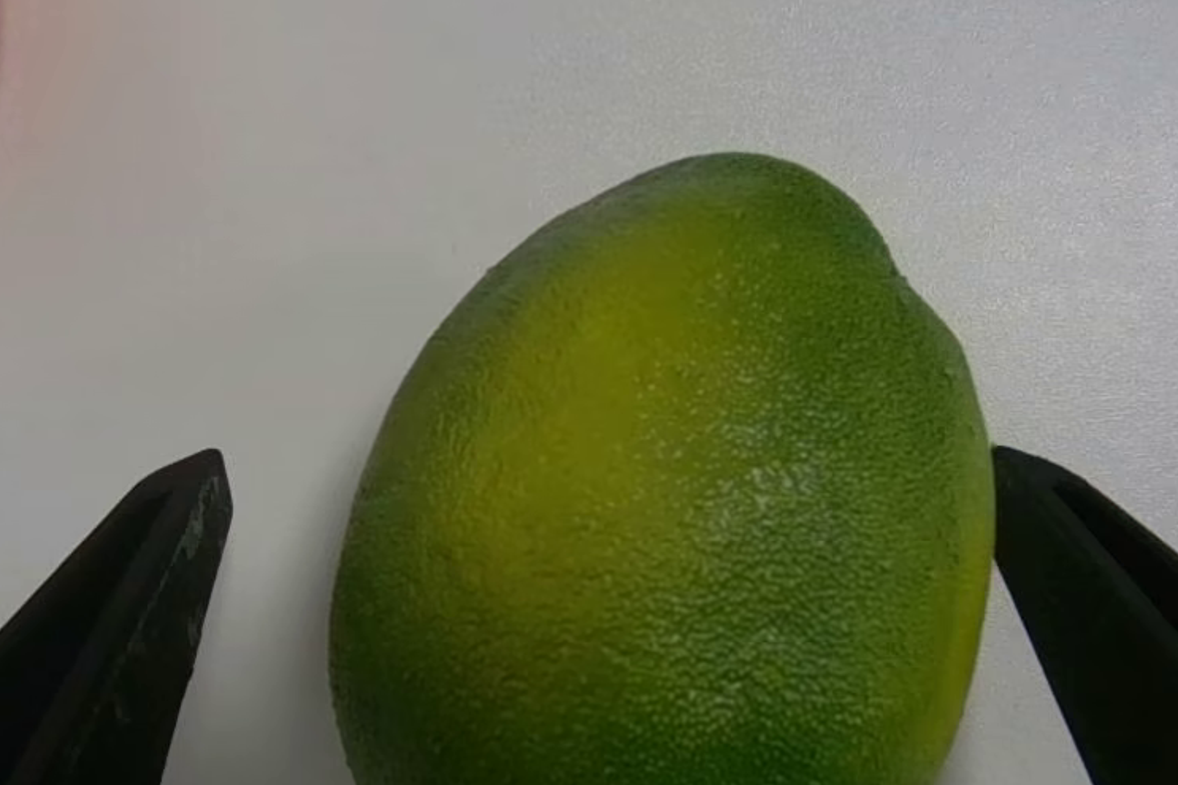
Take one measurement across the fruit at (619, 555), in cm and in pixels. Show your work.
Real span: about 5.5 cm
Edge pixels: (356, 494), (977, 640)
Span in the image = sqrt((977 - 356)^2 + (640 - 494)^2) = 638 px
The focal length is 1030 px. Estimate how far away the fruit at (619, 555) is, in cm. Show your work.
Depth = focal length * real span / span in the image = 1030 * 5.5 / 638 = 8.9 cm
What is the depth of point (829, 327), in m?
0.083
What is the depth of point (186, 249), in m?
0.153
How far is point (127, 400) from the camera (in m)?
0.153
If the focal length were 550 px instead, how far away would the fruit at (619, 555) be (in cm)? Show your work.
Depth = focal length * real span / span in the image = 550 * 5.5 / 638 = 4.7 cm
